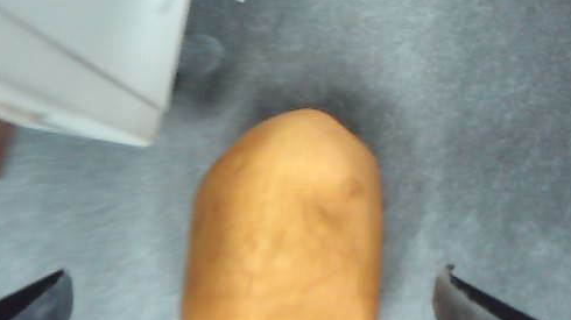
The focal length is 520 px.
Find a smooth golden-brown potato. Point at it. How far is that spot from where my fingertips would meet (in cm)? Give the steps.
Where the fingertips would meet: at (261, 283), depth ≈ 13.4 cm
Smooth golden-brown potato: at (282, 271), depth ≈ 13.6 cm
Forward = object depth - fingertip depth = 13.6 - 13.4 = 0.2 cm
Right of the fingertips ≈ 0.5 cm
Down from the fingertips ≈ -0.3 cm
Straight-line distance = √(forward² + right² + down²) = √(0.2² + 0.5² + (-0.3)²) = 0.6 cm
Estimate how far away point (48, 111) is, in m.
0.122
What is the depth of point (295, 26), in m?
0.203
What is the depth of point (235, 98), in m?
0.204
